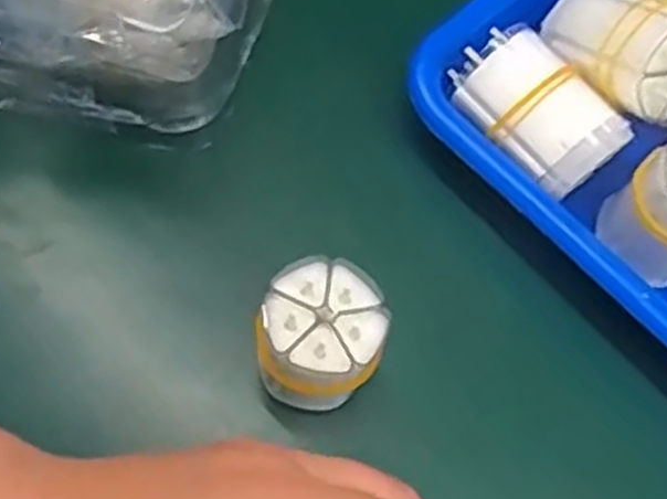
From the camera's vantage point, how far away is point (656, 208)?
0.311 meters

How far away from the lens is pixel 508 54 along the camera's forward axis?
0.340m

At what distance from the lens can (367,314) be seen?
282mm

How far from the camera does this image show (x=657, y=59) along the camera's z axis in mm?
324

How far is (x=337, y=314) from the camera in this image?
0.916 feet

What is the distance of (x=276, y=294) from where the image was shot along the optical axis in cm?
28.2
